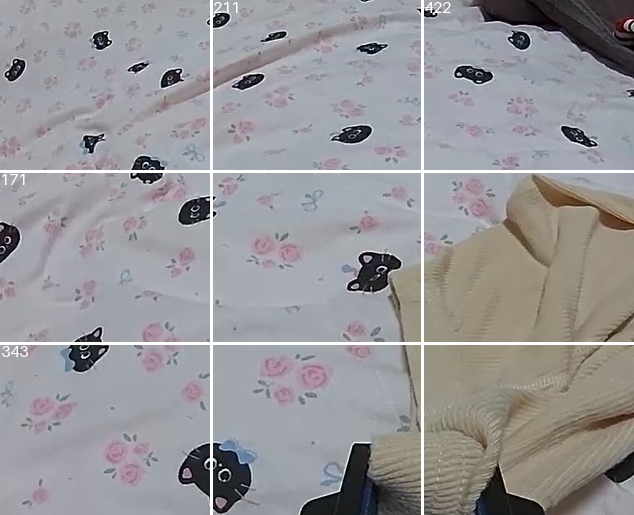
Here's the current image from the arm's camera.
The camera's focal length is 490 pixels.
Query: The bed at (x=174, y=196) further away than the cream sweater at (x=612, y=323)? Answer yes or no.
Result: Yes
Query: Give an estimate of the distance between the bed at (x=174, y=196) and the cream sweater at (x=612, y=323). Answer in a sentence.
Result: The distance is about 29.1 cm.
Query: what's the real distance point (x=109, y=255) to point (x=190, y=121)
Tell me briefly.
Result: Roughly 15.6 cm in a straight line.
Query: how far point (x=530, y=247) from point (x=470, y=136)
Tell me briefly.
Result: Close to 13.9 cm.
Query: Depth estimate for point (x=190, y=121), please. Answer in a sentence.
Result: That's 41.5 cm.
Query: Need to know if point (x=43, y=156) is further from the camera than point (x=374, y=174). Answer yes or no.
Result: Yes
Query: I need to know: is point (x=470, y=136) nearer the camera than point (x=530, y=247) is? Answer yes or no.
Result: No
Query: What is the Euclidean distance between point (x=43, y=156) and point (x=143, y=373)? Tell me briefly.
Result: approx 33.1 cm
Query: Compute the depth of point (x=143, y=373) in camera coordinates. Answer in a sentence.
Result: The camera is 23.2 cm from point (x=143, y=373).
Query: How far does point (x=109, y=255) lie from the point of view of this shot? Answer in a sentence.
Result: That's 31.5 cm.
